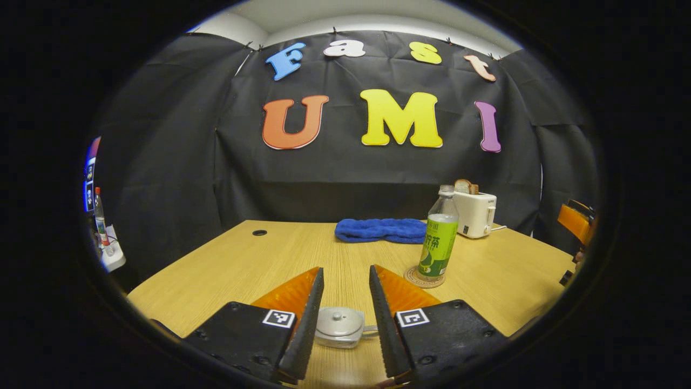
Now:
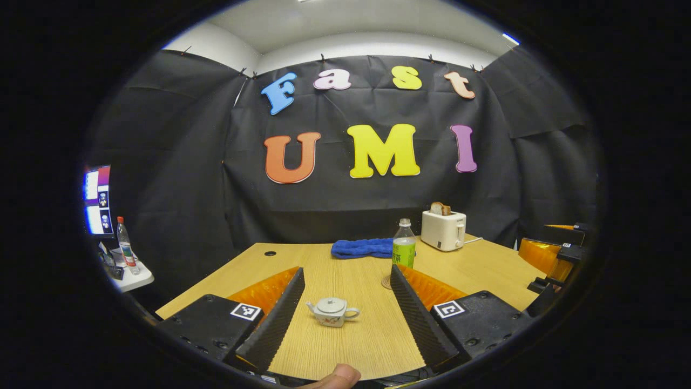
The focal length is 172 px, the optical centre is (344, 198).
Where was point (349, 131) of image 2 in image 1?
[362, 94]
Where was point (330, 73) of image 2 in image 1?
[342, 43]
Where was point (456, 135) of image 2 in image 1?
[481, 111]
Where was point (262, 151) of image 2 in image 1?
[260, 115]
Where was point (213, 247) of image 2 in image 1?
[198, 225]
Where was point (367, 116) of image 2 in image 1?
[384, 82]
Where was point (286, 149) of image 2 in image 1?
[288, 112]
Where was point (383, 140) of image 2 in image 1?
[401, 106]
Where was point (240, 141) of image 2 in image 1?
[238, 106]
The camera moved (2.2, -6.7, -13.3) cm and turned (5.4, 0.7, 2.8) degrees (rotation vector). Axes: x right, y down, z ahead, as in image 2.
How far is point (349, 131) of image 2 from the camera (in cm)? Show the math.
In image 1: (362, 94)
Lens distortion: too large to triangulate
Depth: about 77.9 cm
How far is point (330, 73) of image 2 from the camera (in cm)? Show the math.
In image 1: (342, 43)
Lens distortion: too large to triangulate
Depth: about 78.4 cm
